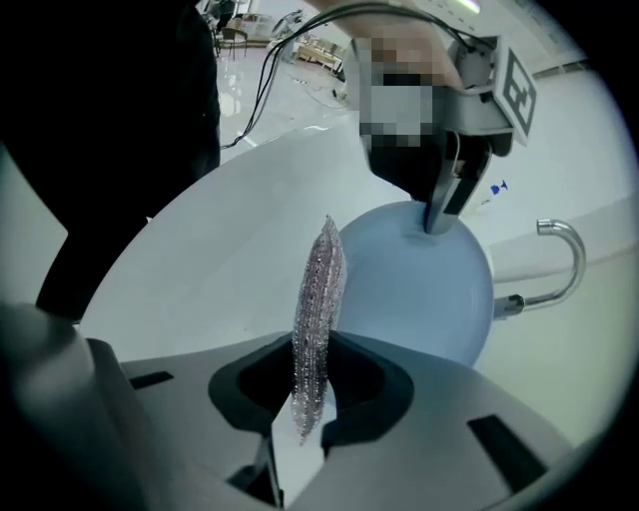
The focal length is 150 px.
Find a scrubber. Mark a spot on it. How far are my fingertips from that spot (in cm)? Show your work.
Where the fingertips would meet: pixel (306, 326), depth ~ 10.7 cm
Scrubber: pixel (317, 300), depth ~ 8.8 cm
Forward = object depth - fingertip depth = 8.8 - 10.7 = -1.9 cm
Right of the fingertips ~ 0.8 cm
Down from the fingertips ~ -2.6 cm
Straight-line distance = sqrt(forward**2 + right**2 + down**2) = sqrt((-1.9)**2 + 0.8**2 + (-2.6)**2) = 3.3 cm
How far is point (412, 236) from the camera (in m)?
0.150
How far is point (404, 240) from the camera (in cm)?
14.8
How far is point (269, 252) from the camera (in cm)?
21.7
